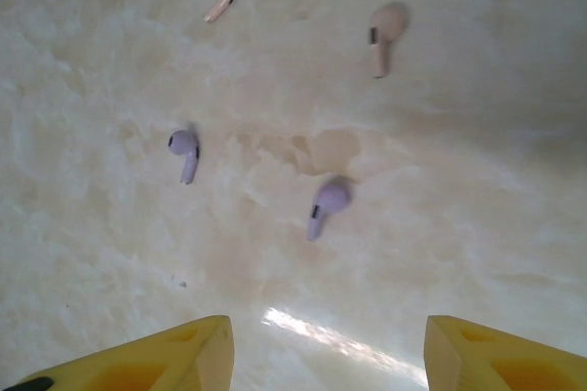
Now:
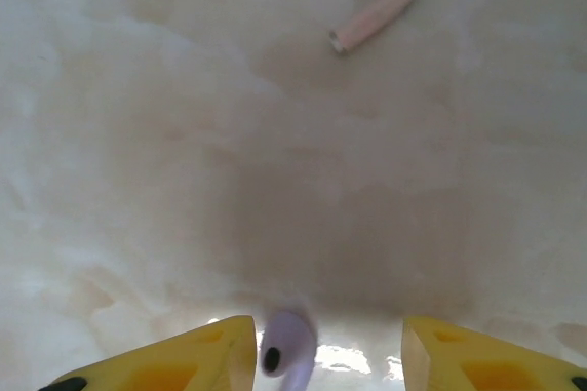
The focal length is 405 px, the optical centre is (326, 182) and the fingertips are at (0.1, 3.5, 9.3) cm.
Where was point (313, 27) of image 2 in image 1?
[194, 14]
